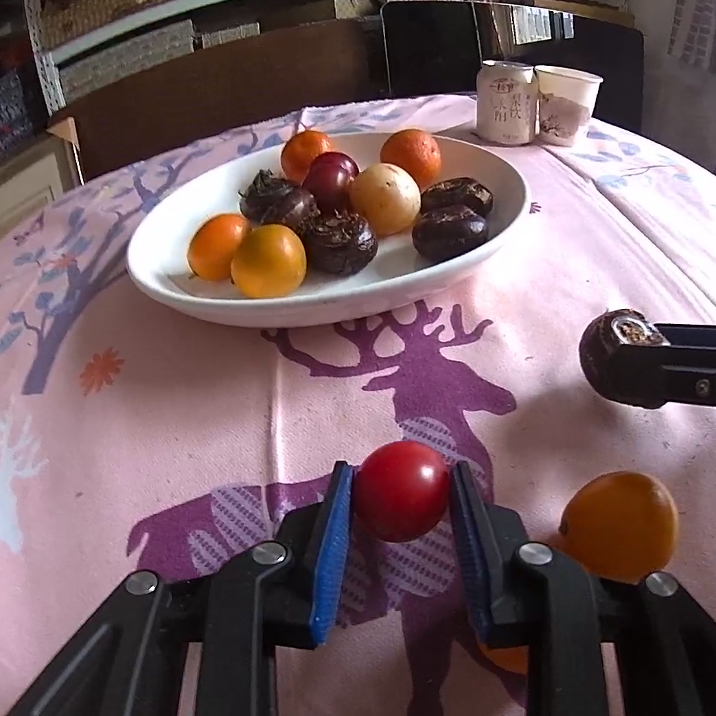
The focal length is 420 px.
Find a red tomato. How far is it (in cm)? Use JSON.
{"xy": [399, 487], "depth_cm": 11.2}
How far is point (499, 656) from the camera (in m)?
0.093
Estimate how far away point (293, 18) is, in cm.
85.2
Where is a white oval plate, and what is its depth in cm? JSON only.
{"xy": [205, 301], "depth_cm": 16.1}
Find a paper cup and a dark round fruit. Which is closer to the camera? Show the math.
Paper cup: pixel (568, 94), depth ≈ 33.7 cm
Dark round fruit: pixel (445, 233), depth ≈ 20.4 cm
Compare the depths: 20.4 < 33.7
Closer: dark round fruit
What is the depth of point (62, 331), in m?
0.218
